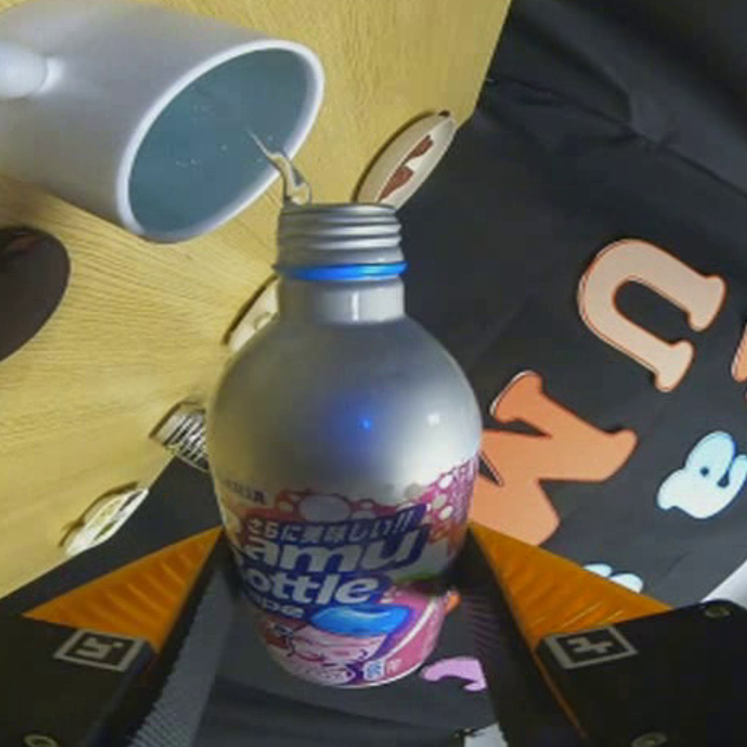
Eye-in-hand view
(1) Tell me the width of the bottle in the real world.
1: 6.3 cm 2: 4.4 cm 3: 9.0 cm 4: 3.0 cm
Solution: 1
